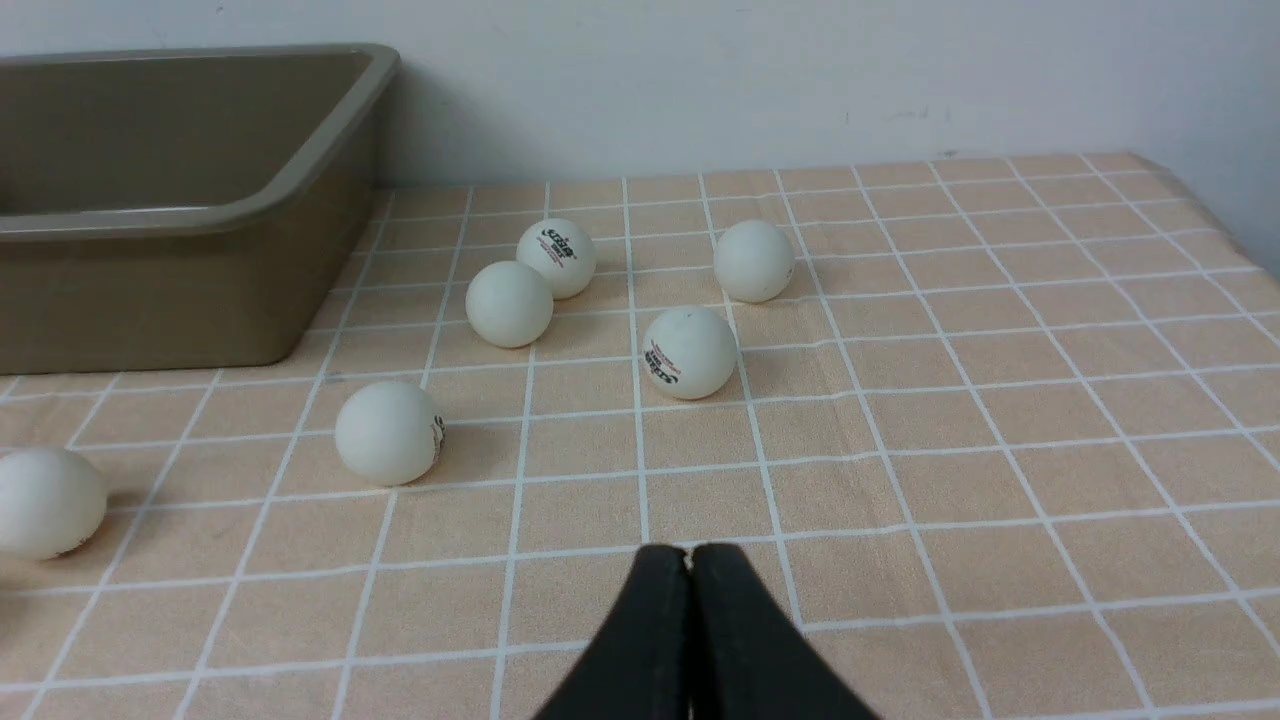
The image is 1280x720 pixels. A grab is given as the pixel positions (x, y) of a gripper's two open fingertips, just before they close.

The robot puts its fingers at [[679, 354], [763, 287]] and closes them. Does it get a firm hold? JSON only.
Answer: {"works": false, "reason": "finger_hits_object"}

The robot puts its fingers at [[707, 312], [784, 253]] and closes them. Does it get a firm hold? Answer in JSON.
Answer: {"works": true}

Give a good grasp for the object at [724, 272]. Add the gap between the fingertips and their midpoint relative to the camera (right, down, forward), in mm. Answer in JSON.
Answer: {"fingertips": [[685, 292], [825, 280]], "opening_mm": 70, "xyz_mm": [47, -44, 445]}

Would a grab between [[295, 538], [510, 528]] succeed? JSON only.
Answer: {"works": false, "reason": "misses"}

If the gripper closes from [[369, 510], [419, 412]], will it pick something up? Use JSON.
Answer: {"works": true}

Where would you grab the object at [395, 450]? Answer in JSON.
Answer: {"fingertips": [[323, 472], [470, 446]]}

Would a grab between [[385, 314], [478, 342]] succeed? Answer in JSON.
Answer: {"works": false, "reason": "finger_hits_object"}

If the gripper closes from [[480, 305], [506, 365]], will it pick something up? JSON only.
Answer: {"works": true}

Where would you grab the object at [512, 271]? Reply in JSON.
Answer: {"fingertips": [[453, 341], [572, 315]]}

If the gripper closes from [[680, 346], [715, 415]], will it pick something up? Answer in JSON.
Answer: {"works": true}

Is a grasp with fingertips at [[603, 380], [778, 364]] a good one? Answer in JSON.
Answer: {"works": true}

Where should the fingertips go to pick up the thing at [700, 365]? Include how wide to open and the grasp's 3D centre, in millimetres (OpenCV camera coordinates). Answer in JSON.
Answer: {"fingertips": [[625, 414], [756, 348]], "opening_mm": 72, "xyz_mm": [15, 2, 385]}

